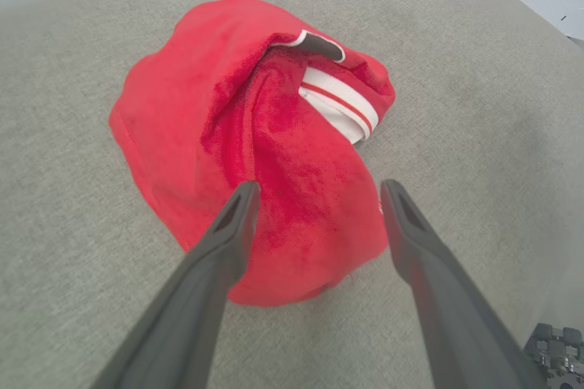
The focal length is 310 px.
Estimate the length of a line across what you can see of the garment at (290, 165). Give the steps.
Physical size ≈ 19.5 cm
Edges: (171, 36), (374, 256)
Size in pixels = √((374 - 171)² + (256 - 36)²) = 299 px
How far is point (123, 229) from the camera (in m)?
0.18
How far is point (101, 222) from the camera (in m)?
0.18
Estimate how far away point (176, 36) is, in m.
0.21
